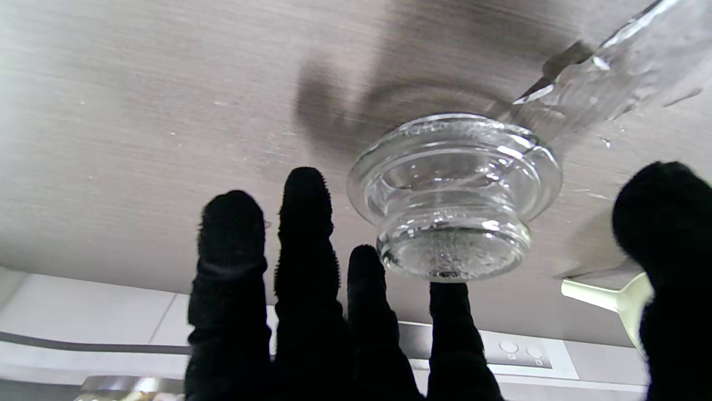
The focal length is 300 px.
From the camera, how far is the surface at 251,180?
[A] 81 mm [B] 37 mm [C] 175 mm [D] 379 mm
C
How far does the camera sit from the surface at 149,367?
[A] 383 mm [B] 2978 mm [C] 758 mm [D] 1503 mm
A
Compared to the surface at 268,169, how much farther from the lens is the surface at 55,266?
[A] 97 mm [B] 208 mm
B
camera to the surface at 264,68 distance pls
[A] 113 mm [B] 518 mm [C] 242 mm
A
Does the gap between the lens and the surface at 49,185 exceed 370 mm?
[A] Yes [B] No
B
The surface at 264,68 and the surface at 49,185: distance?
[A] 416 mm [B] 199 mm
B
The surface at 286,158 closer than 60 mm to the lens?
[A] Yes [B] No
B
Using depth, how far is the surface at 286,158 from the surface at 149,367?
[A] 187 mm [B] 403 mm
B
